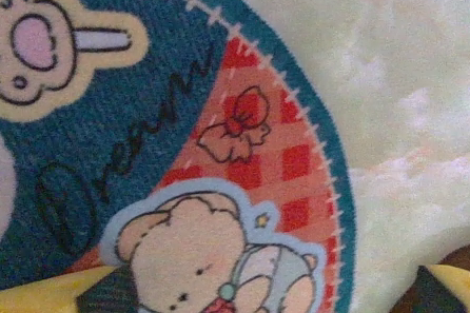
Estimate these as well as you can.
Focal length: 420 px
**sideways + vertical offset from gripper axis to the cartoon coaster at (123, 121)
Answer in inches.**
1.2 left; 1.3 up

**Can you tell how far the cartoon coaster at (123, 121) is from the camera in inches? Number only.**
3.3

